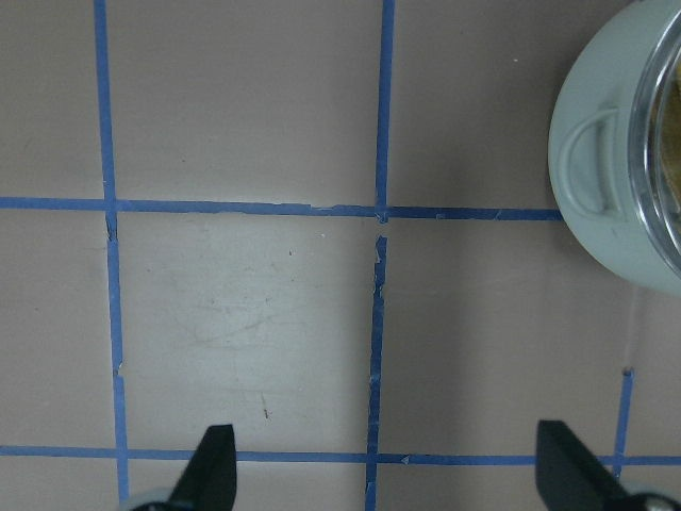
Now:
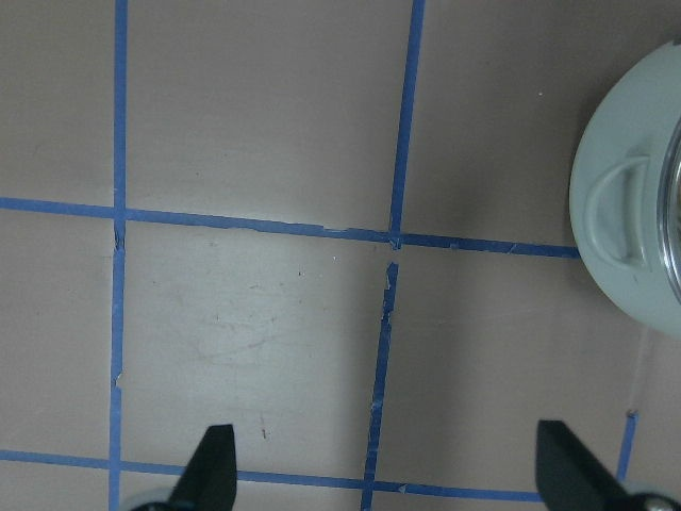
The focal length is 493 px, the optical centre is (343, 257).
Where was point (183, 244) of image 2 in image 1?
[174, 231]
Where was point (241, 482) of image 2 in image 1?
[246, 464]
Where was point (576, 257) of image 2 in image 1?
[559, 218]
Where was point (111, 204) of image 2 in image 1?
[101, 197]
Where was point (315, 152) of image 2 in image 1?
[297, 132]
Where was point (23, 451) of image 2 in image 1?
[32, 446]
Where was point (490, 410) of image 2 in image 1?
[486, 376]
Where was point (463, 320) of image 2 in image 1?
[454, 289]
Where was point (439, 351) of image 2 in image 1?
[433, 321]
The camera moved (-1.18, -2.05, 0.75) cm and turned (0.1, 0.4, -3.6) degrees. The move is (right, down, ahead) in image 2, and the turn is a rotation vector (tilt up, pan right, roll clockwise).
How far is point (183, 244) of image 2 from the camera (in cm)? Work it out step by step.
In image 1: (174, 231)
Lens distortion: small
Corrected for the turn = (174, 231) rotated by (-0.1, -0.4, 3.6) degrees = (172, 221)
Shift in y = 221 - 244 = -23 px
Pixels from centre = 221 - 257 = -36 px
Depth = (focal length · move down - pixels from centre · move ahead) / shift = (493 · (-2.05) - (-36) · 0.75) / (-23) = (-1010.65 - (-27)) / (-23) = -983.65 / (-23) = 42.8 cm
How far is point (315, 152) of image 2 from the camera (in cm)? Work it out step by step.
In image 1: (297, 132)
Lens distortion: small
Corrected for the turn = (297, 132) rotated by (-0.1, -0.4, 3.6) degrees = (301, 130)
Shift in y = 130 - 152 = -22 px
Pixels from centre = 130 - 257 = -127 px
Depth = (focal length · move down - pixels from centre · move ahead) / shift = (493 · (-2.05) - (-127) · 0.75) / (-22) = (-1010.65 - (-95.25)) / (-22) = -915.4 / (-22) = 41.6 cm
